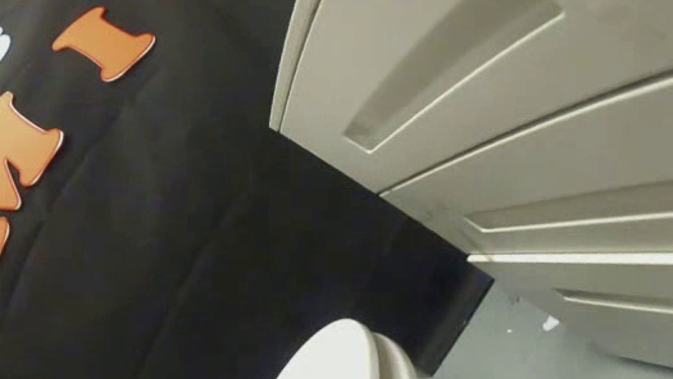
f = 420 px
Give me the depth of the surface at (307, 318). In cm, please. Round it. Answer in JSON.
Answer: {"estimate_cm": 110}
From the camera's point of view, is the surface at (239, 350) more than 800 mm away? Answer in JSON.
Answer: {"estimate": true}
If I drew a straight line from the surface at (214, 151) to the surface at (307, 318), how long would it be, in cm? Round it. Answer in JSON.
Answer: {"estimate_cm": 56}
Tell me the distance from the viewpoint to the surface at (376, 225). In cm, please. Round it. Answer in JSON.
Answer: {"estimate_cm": 113}
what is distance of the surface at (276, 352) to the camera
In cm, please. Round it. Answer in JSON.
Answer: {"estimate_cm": 109}
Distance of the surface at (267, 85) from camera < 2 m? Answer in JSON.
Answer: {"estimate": true}
